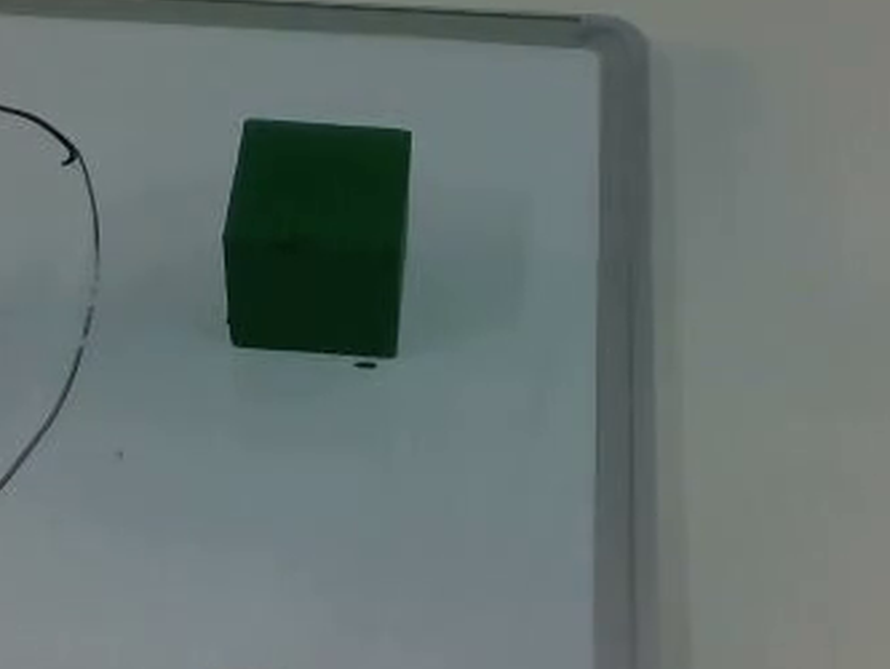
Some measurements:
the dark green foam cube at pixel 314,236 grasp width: 0.05 meters.
